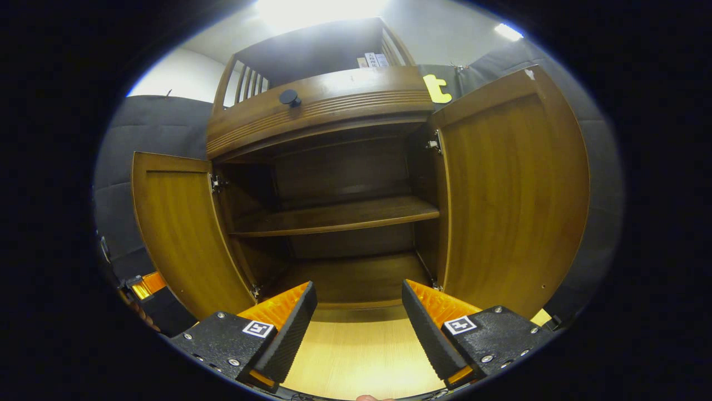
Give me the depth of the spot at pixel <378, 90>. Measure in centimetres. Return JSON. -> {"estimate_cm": 28.0}
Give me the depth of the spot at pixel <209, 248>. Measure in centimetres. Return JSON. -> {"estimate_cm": 30.5}
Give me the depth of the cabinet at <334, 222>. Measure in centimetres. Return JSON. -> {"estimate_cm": 40.2}
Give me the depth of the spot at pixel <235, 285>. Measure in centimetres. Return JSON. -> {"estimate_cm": 35.6}
